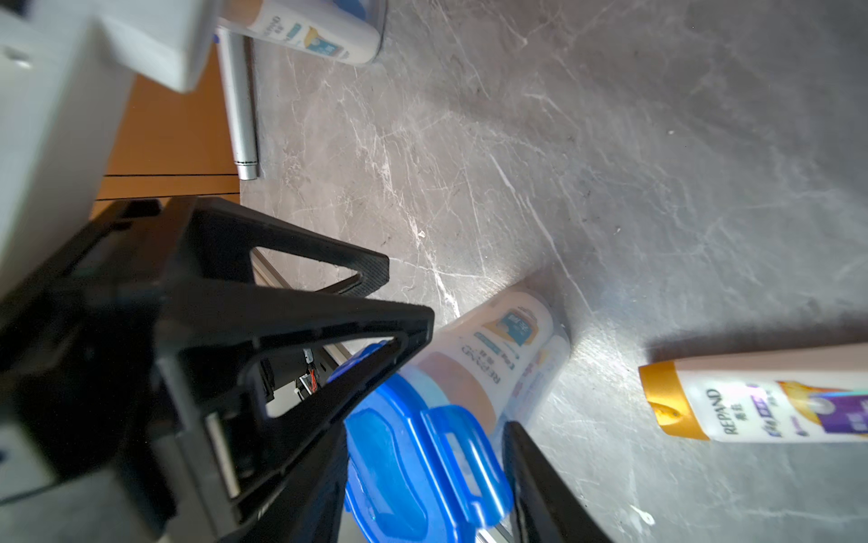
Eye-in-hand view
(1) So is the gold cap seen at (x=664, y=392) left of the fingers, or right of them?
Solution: Right
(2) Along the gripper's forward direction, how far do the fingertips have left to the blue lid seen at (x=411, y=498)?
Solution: 0.3 in
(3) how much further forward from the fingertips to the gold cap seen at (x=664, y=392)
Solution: 2.2 in
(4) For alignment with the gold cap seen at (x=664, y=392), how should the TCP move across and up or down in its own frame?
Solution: Right 5.0 in / down 1.7 in
